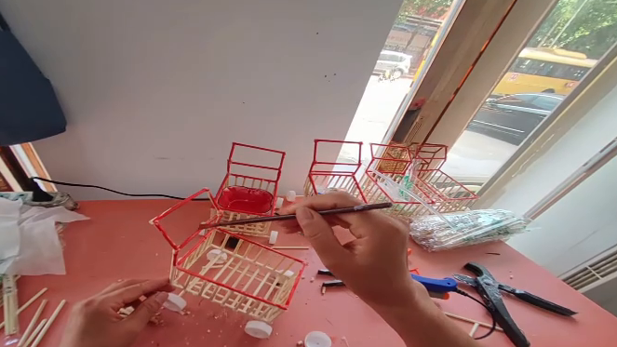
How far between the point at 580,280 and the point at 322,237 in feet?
2.185

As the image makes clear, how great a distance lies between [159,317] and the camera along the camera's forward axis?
306mm

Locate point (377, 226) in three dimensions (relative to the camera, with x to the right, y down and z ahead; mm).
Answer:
(48, 49, 209)

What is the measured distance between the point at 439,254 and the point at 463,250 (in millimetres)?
65

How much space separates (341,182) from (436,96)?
0.415 m

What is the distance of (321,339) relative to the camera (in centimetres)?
31.2

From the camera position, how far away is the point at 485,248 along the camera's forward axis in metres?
0.609

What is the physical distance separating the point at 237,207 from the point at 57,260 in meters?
0.291

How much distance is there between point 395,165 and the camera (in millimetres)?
833

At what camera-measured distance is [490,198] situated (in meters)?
1.298

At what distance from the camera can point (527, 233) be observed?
65.5 cm

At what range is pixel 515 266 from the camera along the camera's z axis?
1.858 feet

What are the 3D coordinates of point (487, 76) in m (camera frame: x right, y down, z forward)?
(0.355, -0.245, 0.725)

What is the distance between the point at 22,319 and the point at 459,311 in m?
0.580

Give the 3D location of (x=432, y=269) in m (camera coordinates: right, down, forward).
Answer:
(0.220, 0.224, 0.513)

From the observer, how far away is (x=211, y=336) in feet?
0.970

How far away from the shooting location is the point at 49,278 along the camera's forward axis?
34.4 cm
